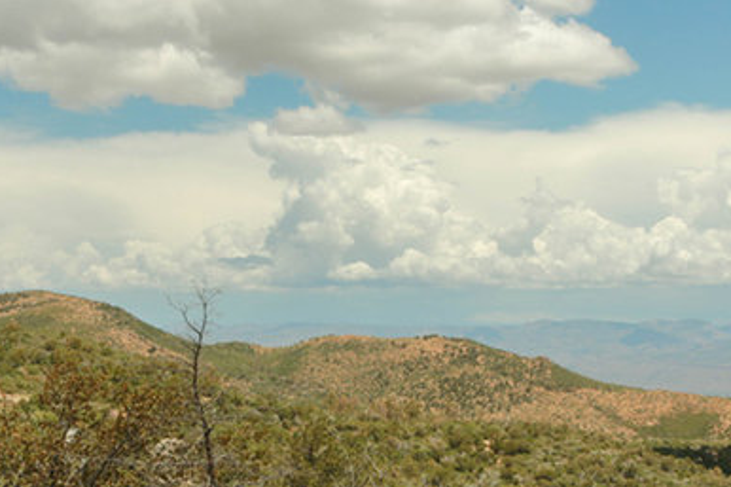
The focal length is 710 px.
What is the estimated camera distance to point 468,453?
162 ft

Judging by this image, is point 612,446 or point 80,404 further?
point 612,446

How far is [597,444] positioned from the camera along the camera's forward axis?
181 ft

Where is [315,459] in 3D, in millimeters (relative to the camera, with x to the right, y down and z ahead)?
(-1649, 7247, 23819)

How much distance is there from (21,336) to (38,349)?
21.4ft

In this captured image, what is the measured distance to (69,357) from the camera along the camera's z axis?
17405 mm

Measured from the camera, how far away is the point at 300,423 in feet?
151

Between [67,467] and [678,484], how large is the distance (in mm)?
40089

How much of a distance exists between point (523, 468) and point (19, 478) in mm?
37860

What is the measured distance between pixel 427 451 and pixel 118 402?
115 ft

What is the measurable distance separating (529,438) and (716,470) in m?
13.1

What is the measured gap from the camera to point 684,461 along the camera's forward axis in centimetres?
5006

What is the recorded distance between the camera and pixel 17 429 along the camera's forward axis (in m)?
16.4

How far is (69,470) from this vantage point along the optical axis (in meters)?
15.3

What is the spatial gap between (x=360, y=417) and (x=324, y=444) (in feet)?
105

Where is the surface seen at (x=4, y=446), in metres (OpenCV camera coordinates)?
(-7.74, 4.38, 15.53)

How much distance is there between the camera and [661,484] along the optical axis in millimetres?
44488

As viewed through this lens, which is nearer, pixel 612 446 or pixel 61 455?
pixel 61 455

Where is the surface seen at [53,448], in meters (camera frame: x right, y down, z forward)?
(-6.65, 4.40, 15.41)

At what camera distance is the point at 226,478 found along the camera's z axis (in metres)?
16.2
